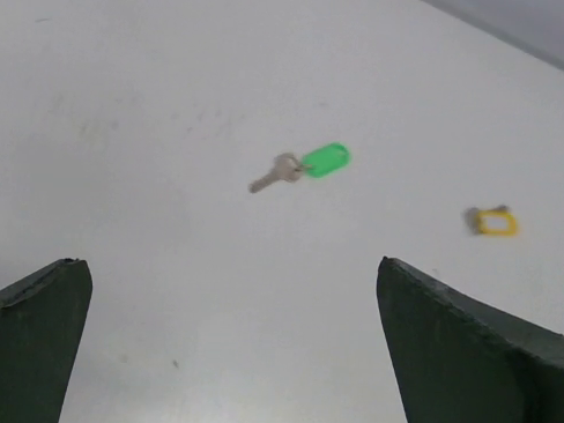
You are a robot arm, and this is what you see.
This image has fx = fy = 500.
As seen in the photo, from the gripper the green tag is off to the right.
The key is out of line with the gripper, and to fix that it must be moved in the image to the left.
